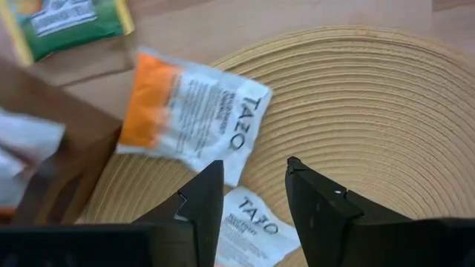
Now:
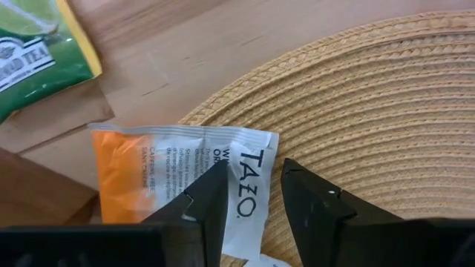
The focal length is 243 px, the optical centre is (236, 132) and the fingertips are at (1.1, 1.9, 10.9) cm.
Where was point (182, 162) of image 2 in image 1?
[199, 94]
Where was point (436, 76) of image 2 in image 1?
[361, 66]
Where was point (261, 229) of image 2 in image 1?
[244, 162]
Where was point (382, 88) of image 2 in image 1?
[329, 70]
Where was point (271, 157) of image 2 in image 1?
[264, 106]
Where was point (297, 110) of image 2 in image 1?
[280, 77]
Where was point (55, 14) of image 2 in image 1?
out of view
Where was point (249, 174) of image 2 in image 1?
[246, 115]
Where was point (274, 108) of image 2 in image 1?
[268, 72]
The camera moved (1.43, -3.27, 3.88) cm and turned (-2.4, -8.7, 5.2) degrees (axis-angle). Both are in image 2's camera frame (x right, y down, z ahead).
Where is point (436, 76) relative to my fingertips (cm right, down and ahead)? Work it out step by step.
Same point in image 1: (361, 66)
Lens distortion: small
Corrected for the turn = (361, 66) rotated by (2.4, 8.7, -5.2) degrees = (406, 34)
Shift in y = 34 - 76 = -42 px
Pixels from centre = 34 - 132 = -98 px
Depth = (focal length * move down - pixels from centre * move ahead) / shift = (243 * (-3.27) - (-98) * 3.88) / (-42) = (-794.61 - (-380.24)) / (-42) = -414.37 / (-42) = 9.9 cm
Right of the camera ~ 8.3 cm
Down from the camera ~ -2.3 cm
Offset = (right, down, depth) - fingertips = (8.3, -2.3, 9.9) - (1.1, 1.9, 10.9) = (7.2, -4.2, -1.0) cm
Between the fingers? no
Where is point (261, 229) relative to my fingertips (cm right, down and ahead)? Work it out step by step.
Same point in image 1: (244, 162)
Lens distortion: small
Corrected for the turn = (244, 162) rotated by (2.4, 8.7, -5.2) degrees = (284, 150)
Shift in y = 150 - 229 = -79 px
Pixels from centre = 150 - 132 = 18 px
Depth = (focal length * move down - pixels from centre * move ahead) / shift = (243 * (-3.27) - 18 * 3.88) / (-79) = (-794.61 - 69.84) / (-79) = -864.45 / (-79) = 10.9 cm
Right of the camera = (x - centre x) * depth / focal length = (261 - 236) * 10.9 / 243 = 1.1 cm
Down from the camera = (y - centre y) * depth / focal length = (229 - 132) * 10.9 / 243 = 4.4 cm
Offset = (right, down, depth) - fingertips = (1.1, 4.4, 10.9) - (1.1, 1.9, 10.9) = (0.0, 2.5, 0.0) cm
Between the fingers? no
